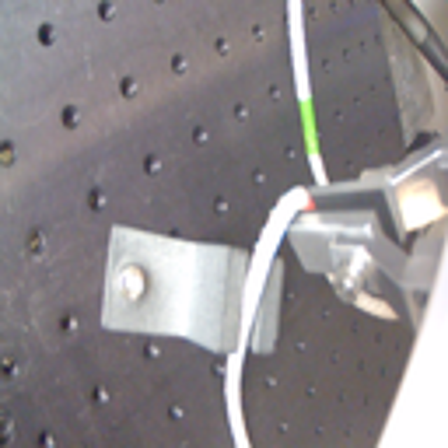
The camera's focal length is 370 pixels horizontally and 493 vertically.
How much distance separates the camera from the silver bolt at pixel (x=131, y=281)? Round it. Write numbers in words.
thirteen centimetres

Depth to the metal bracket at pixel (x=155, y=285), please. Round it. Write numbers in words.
fourteen centimetres

